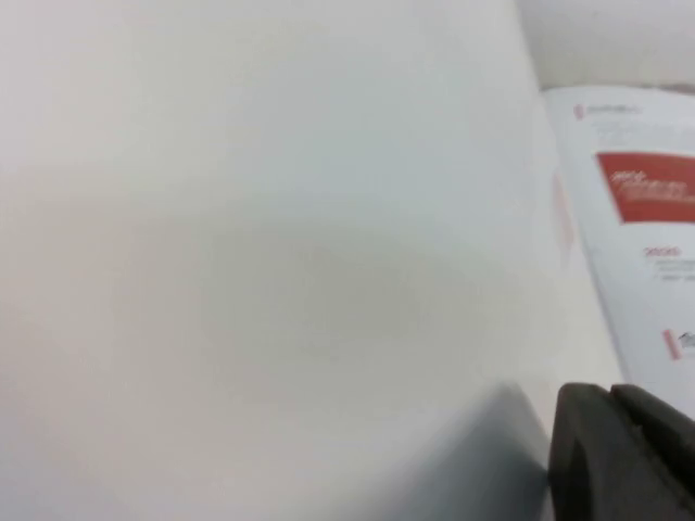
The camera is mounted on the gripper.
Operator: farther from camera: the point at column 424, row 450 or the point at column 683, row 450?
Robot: The point at column 424, row 450.
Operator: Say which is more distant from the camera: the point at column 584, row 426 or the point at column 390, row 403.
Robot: The point at column 390, row 403.
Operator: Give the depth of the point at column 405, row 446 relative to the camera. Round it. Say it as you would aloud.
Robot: Sixteen centimetres.
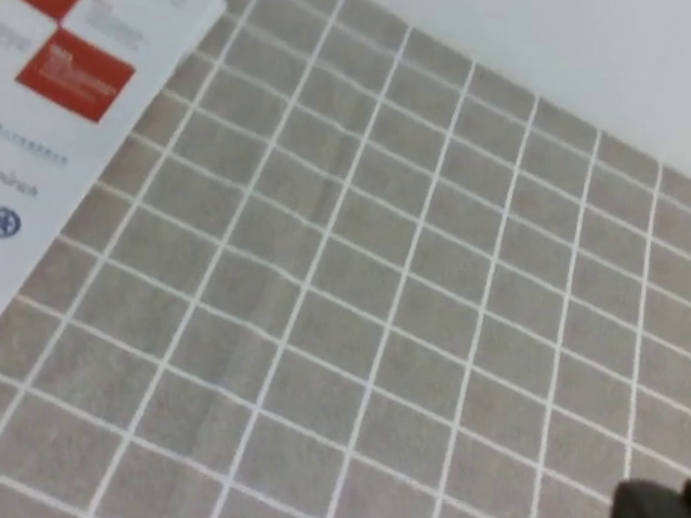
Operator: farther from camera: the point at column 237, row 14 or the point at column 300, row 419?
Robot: The point at column 237, row 14.
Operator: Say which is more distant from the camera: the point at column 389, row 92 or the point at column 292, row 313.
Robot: The point at column 389, row 92.
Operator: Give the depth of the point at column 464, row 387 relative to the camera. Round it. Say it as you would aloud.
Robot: Forty-seven centimetres.
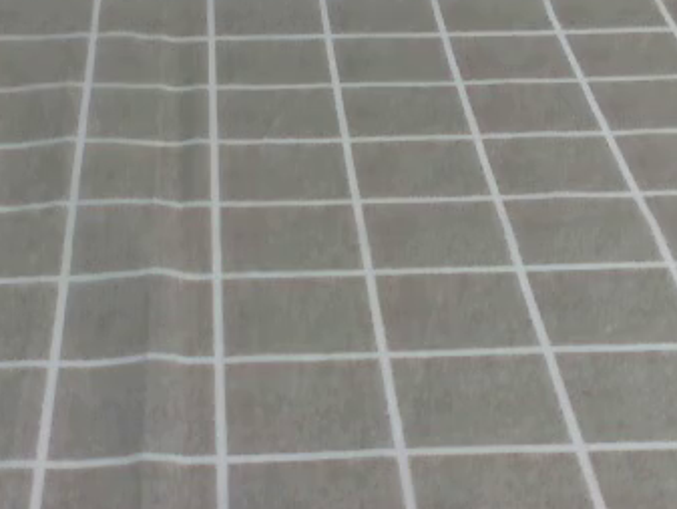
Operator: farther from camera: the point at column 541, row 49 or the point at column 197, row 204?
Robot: The point at column 541, row 49.
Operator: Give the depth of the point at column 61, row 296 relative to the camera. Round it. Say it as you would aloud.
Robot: Thirty-six centimetres.
